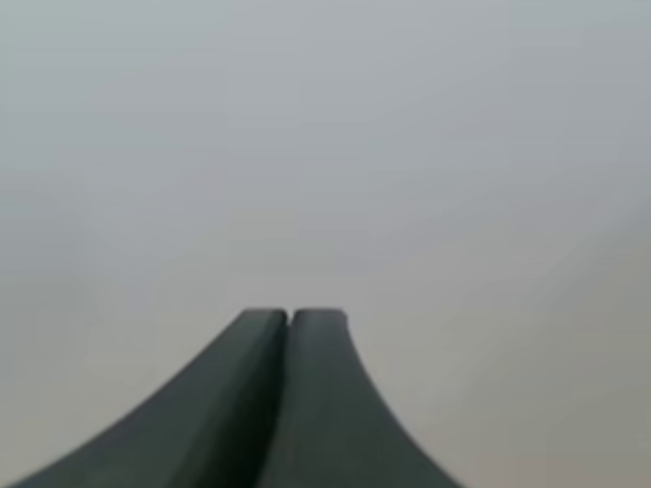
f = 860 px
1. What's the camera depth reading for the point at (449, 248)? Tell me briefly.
Roughly 52.5 centimetres.
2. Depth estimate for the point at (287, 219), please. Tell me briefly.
52.1 centimetres or so.
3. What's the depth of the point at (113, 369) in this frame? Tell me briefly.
55.1 centimetres.
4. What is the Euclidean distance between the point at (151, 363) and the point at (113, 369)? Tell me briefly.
Close to 2.3 centimetres.
